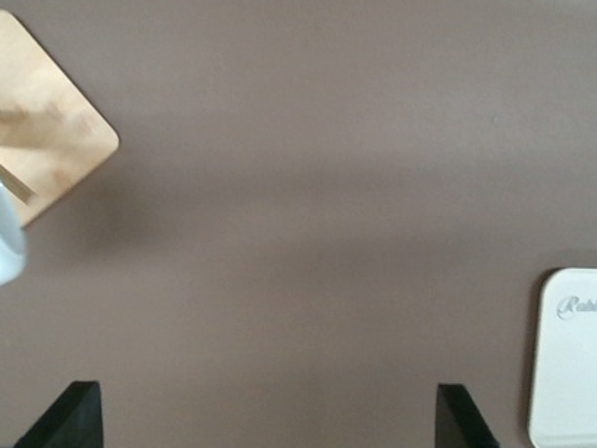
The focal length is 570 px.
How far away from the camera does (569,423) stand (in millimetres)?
674

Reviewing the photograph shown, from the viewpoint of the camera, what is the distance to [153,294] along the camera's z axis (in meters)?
0.567

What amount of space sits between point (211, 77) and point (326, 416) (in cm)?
37.3

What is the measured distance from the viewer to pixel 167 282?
568mm

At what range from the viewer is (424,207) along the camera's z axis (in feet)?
2.011

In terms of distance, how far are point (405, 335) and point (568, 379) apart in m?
0.213

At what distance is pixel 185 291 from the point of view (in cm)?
57.3

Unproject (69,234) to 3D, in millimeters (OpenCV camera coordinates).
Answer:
(-218, 10, 545)

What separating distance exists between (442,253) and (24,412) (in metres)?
0.452

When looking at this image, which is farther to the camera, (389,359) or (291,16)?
(389,359)

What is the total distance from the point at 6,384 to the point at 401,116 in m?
0.472

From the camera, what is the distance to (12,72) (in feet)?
1.673

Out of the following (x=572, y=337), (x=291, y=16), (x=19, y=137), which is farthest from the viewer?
(x=572, y=337)

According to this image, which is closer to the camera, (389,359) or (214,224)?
(214,224)

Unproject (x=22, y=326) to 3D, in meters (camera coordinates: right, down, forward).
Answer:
(-0.262, 0.097, 0.546)

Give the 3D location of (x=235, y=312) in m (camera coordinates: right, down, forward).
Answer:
(-0.064, 0.089, 0.585)

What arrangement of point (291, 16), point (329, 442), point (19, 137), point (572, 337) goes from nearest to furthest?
point (19, 137) < point (291, 16) < point (329, 442) < point (572, 337)

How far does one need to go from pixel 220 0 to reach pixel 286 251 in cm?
25.8

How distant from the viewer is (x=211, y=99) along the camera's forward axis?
55.7cm

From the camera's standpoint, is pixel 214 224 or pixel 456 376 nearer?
pixel 214 224

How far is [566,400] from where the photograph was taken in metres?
0.670

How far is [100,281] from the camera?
555 mm

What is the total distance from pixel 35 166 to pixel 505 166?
0.484 meters
